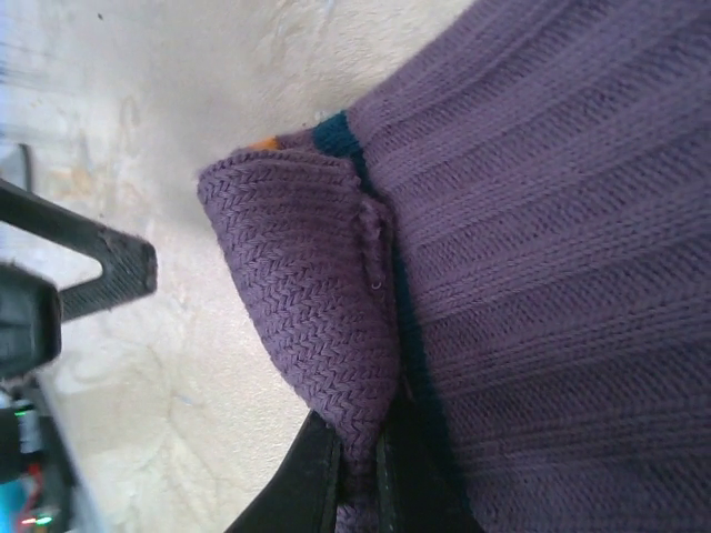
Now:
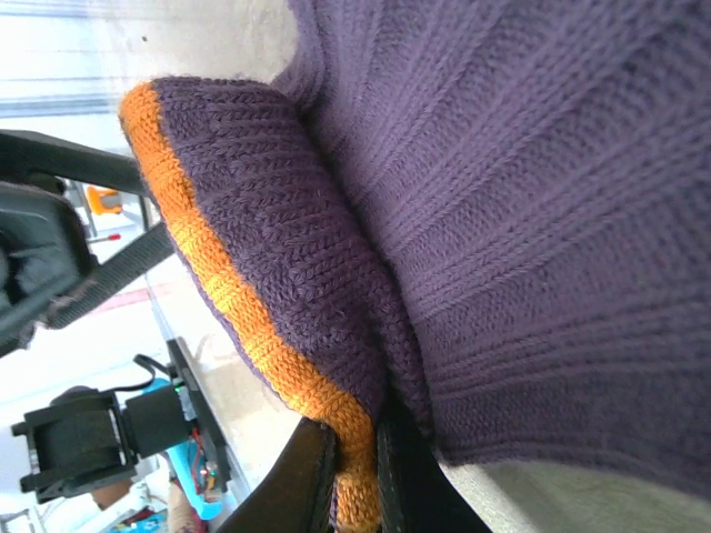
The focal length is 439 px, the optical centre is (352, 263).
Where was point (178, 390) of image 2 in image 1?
[21, 414]
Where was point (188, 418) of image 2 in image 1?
[28, 449]
